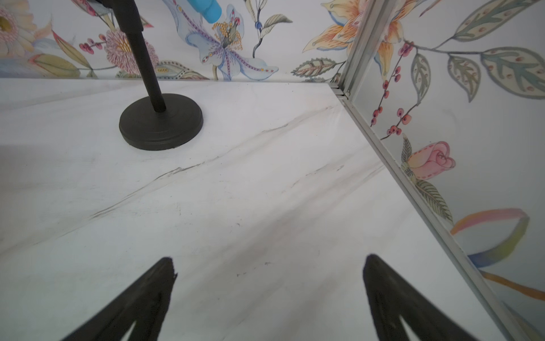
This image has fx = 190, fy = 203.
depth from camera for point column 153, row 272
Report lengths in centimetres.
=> 8.2 cm from the camera.
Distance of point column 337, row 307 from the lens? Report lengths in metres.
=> It's about 0.164 m away.
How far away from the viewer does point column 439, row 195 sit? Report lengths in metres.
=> It's about 0.290 m away.
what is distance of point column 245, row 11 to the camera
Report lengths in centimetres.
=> I'd say 35.2 cm.
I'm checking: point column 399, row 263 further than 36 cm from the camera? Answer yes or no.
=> No.
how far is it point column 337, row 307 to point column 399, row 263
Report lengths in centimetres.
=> I'd say 8.2 cm.
